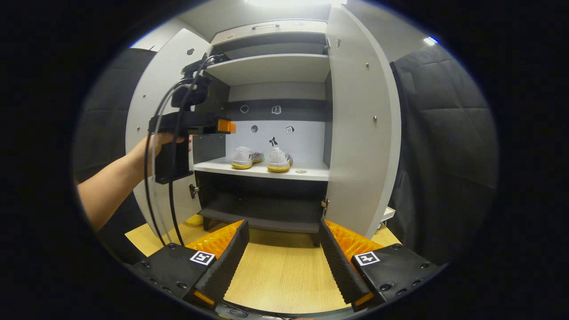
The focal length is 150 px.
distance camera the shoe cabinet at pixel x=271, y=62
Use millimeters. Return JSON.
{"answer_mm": 393}

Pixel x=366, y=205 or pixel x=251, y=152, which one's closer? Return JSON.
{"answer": "pixel x=366, y=205"}

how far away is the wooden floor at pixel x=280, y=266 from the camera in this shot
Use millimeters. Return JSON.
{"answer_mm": 314}

